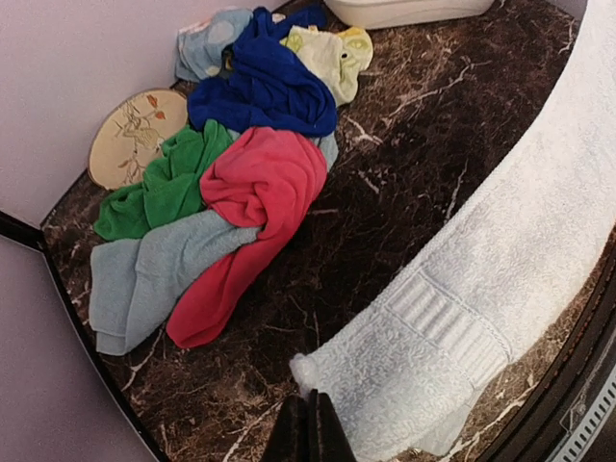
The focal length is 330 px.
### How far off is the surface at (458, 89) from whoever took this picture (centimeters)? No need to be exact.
42 cm.

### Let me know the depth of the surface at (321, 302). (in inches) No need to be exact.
14 in.

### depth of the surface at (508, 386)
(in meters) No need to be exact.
0.29 m.

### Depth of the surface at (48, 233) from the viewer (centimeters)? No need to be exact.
47 cm.

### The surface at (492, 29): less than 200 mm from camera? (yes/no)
No.

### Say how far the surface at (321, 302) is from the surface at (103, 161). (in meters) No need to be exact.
0.42 m.

